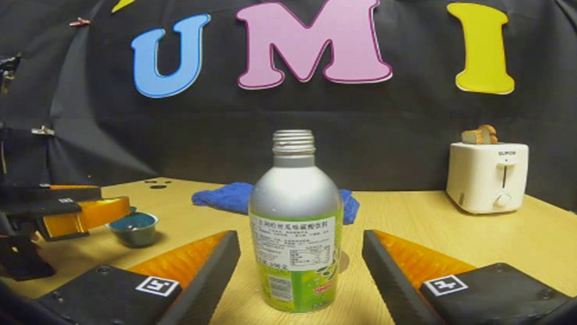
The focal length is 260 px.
Question: In terms of distance from the camera, does the point at (374,145) exceed the point at (306,280)?
Answer: Yes.

Question: I want the one farther from the camera, the point at (390,109) or the point at (287,172). Answer in a sentence.
Answer: The point at (390,109) lies farther out.

Question: Need to know the nearer one: the point at (452,137) or the point at (325,242). Answer in a sentence.
Answer: The point at (325,242) is closest.

